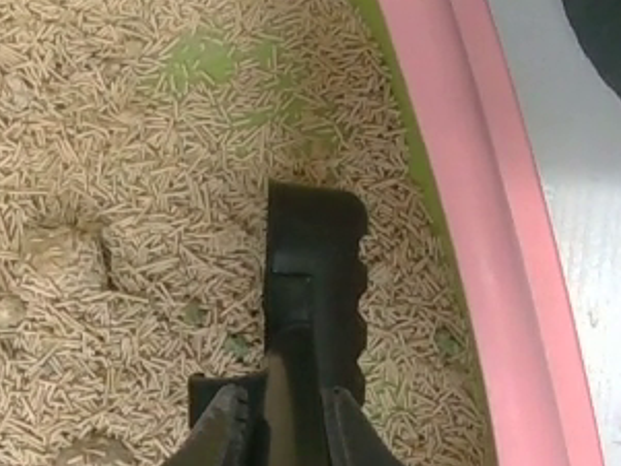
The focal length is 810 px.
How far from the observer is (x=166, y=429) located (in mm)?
296

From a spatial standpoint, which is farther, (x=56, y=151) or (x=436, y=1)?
(x=56, y=151)

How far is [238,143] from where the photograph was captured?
1.012ft

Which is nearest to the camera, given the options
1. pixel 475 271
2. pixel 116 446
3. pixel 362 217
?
pixel 475 271

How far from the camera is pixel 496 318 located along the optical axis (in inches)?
6.66

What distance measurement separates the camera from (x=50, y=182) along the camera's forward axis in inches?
11.93

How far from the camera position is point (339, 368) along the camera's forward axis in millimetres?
193

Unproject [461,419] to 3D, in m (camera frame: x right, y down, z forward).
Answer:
(0.057, 0.070, 0.298)

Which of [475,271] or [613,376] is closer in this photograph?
[475,271]

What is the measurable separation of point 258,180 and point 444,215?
146 millimetres

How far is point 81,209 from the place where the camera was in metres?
0.30

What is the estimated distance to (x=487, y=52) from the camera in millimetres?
229

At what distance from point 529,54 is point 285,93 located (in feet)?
0.30

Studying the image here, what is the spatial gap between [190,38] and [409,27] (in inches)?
6.15

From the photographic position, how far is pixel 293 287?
0.20 meters

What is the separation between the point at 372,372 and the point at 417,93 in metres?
0.16

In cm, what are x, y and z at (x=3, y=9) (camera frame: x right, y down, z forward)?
(-11.2, -8.1, 29.9)

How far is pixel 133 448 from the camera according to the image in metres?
0.29

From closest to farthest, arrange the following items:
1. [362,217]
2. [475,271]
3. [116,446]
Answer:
[475,271]
[362,217]
[116,446]

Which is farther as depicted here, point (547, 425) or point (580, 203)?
point (580, 203)

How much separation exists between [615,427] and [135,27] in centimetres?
24.0

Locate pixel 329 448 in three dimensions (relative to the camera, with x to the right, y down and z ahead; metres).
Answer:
(0.003, 0.030, 0.111)

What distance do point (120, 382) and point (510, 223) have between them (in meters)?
0.17
